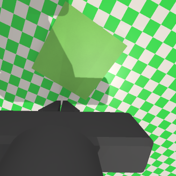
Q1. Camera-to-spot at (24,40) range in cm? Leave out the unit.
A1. 13.2

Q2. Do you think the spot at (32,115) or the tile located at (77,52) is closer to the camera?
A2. spot at (32,115)

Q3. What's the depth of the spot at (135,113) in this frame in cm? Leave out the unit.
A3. 18.4

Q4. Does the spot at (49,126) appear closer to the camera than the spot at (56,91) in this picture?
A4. Yes

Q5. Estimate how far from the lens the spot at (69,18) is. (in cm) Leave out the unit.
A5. 12.7

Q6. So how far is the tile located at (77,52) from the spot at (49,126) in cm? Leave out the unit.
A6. 9.7

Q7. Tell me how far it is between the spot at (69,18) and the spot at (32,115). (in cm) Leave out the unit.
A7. 10.5

